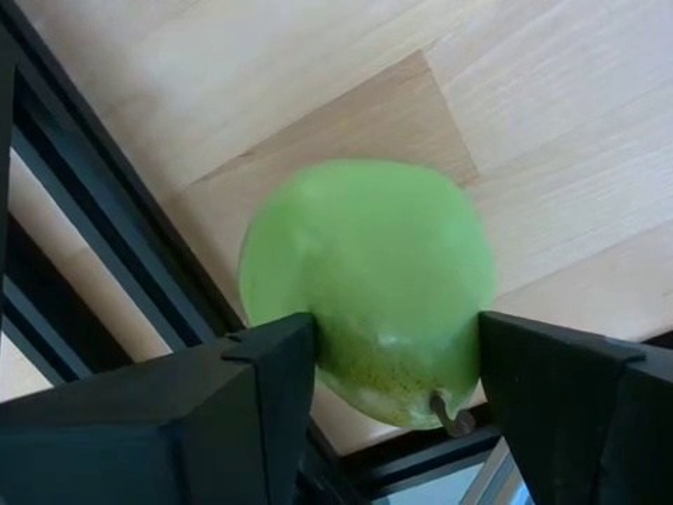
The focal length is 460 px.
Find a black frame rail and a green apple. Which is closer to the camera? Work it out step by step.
Black frame rail: pixel (68, 209), depth ≈ 16.2 cm
Green apple: pixel (362, 281), depth ≈ 10.6 cm
Compare the depths: 10.6 < 16.2
Closer to the camera: green apple
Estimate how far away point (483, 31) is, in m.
0.153
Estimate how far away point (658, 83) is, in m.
0.155
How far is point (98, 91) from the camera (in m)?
0.170
